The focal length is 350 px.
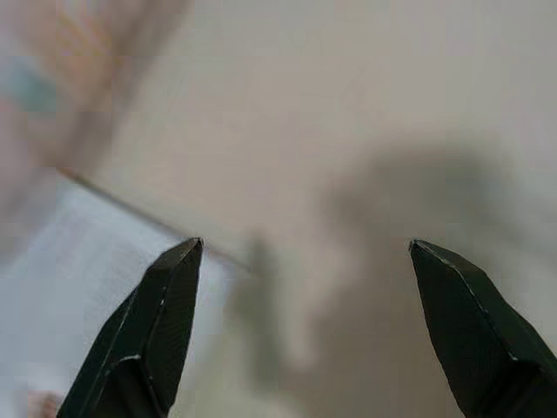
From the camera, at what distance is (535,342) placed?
66 mm

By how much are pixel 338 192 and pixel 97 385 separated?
140mm

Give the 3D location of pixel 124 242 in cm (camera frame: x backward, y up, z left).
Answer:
(-21.0, -2.3, 9.1)

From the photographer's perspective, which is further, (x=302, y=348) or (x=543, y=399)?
(x=302, y=348)

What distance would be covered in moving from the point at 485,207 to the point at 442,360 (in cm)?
9.5

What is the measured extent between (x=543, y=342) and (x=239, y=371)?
0.392 feet

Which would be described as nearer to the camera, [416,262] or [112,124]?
[416,262]

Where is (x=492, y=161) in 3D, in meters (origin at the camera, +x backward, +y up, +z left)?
(-0.166, 0.020, -0.101)

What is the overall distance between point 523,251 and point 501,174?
0.119 feet

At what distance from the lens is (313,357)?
0.148m

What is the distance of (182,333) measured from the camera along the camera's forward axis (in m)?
0.085

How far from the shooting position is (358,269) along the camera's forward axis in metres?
0.159

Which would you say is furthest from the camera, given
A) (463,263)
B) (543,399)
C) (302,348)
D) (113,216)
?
(113,216)

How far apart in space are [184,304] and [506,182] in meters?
0.151

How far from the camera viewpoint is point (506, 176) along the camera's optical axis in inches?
6.36

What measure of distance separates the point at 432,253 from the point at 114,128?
0.763ft

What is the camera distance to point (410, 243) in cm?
15.7

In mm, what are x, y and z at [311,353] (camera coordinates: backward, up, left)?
(-150, -64, -14)

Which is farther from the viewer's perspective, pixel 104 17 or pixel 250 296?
pixel 104 17

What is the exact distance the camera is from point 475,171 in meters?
0.166

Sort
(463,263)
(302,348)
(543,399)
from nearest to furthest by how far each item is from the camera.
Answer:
(543,399) → (463,263) → (302,348)

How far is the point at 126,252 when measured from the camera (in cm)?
20.7

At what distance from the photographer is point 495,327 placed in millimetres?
69
